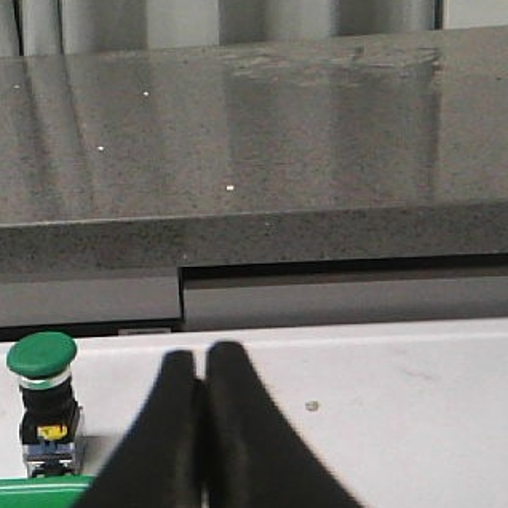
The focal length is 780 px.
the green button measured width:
0.037 m
